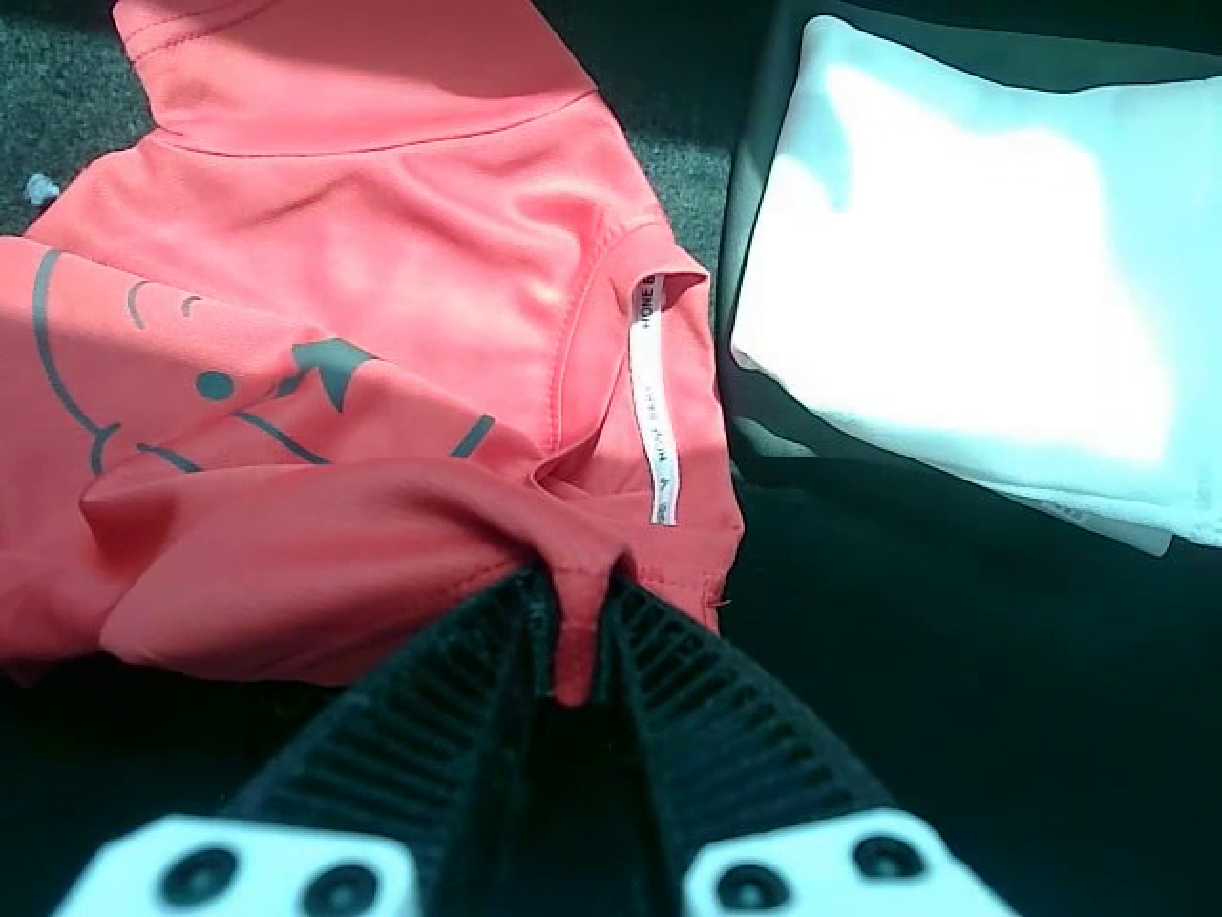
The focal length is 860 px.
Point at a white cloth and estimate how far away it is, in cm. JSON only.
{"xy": [982, 281], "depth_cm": 27.0}
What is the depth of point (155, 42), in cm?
24.8
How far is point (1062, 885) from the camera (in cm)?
28.7
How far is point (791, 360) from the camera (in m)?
0.264
